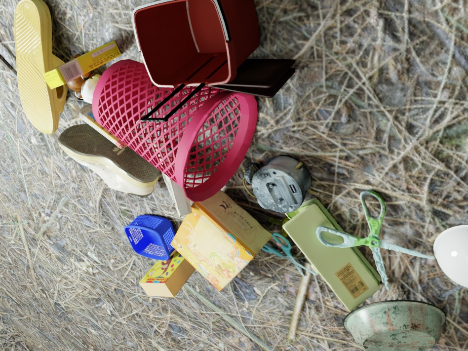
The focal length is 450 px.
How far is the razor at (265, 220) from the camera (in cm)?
83.4
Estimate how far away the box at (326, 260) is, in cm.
76.3
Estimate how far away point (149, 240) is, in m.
1.02
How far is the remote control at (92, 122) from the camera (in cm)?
93.4
